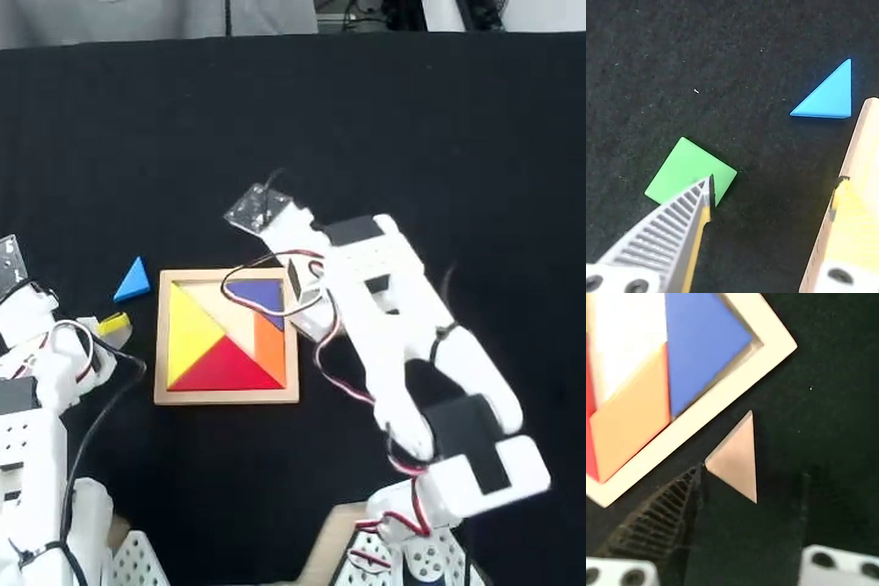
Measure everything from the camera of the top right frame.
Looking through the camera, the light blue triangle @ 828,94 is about 16.1 cm away.
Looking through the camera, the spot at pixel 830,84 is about 16.1 cm away.
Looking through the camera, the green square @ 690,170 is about 14.5 cm away.
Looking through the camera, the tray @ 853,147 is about 16.3 cm away.
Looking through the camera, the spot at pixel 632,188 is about 14.8 cm away.
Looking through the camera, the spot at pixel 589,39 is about 15.1 cm away.
